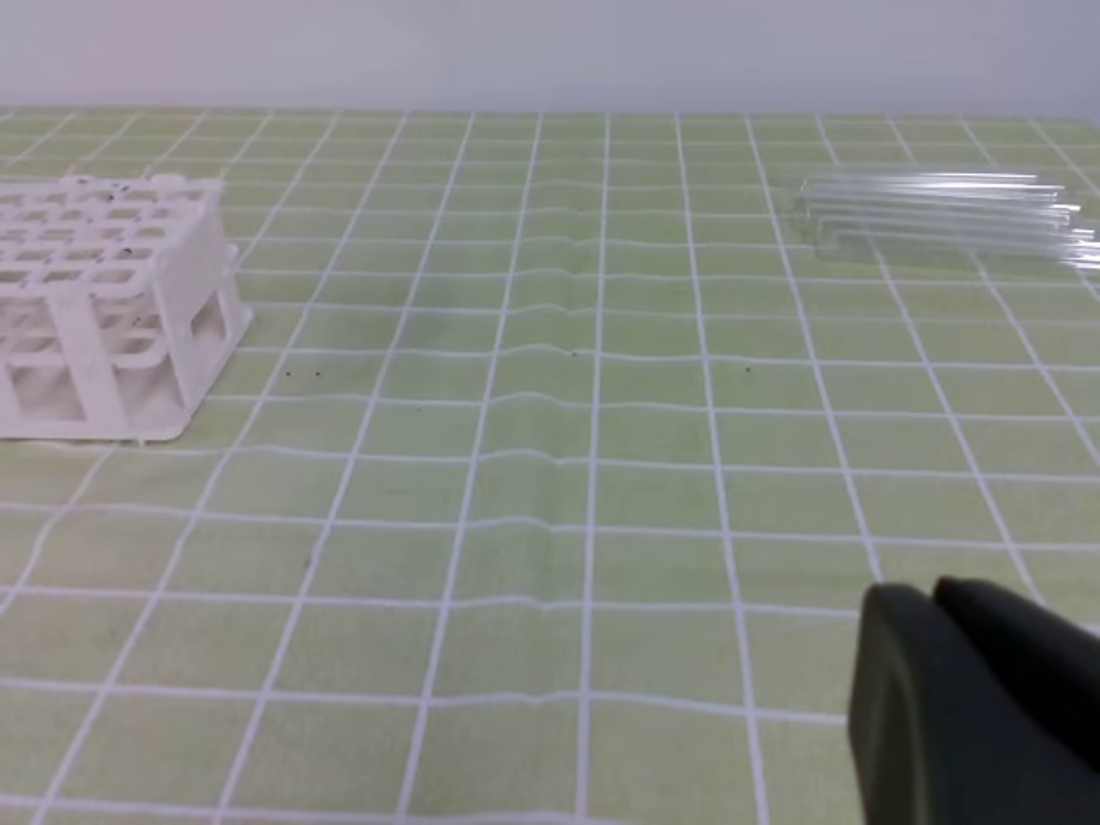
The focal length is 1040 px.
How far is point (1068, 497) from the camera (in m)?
0.373
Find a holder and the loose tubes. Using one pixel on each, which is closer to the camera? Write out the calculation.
Holder: at (107, 382), depth ~ 39.0 cm
Loose tubes: at (935, 201), depth ~ 59.9 cm
Compare the depths: 39.0 < 59.9
Answer: holder
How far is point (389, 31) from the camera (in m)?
0.726
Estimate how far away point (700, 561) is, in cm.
34.5
